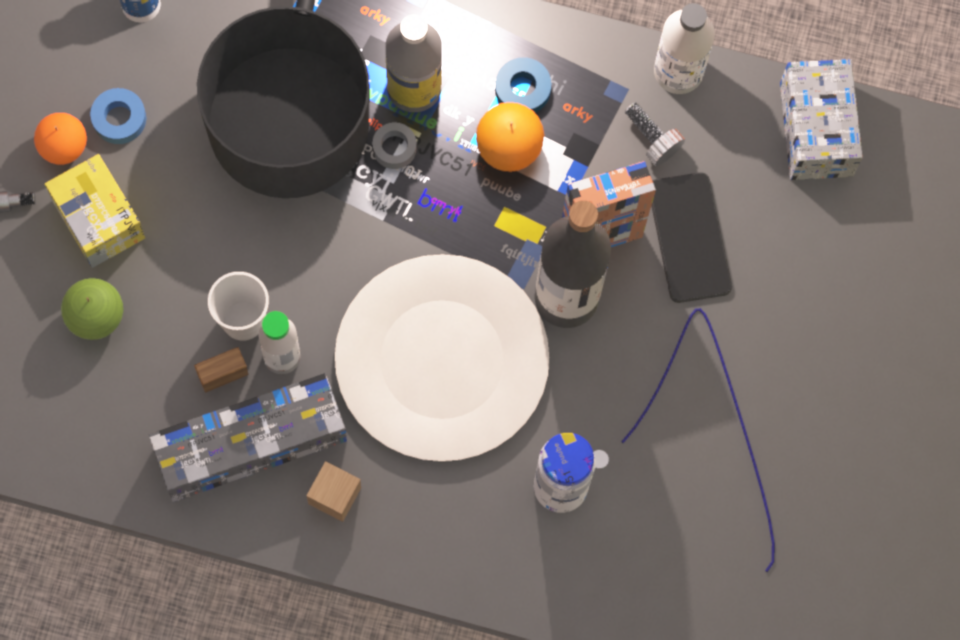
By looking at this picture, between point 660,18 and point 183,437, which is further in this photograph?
point 660,18

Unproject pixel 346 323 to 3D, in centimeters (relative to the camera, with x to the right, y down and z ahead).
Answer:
(-15.5, 0.4, 279.7)

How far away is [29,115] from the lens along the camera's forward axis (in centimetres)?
287.8

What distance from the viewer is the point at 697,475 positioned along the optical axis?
9.095 feet

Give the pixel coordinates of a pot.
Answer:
(285, 100)

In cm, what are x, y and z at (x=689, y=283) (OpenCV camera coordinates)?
(24.7, -4.3, 283.0)

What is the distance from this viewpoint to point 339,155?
2.780 metres

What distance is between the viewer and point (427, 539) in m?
2.743

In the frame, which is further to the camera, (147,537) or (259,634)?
(259,634)

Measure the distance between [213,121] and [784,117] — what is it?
68.6 centimetres

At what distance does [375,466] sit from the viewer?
2766mm

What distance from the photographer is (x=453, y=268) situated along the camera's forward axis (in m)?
2.822

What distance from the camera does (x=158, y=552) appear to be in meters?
3.565

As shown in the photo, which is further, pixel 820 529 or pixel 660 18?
pixel 660 18

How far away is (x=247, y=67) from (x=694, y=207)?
1.849 ft

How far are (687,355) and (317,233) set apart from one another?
460mm

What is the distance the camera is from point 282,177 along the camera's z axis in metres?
2.780

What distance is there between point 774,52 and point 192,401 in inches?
55.42
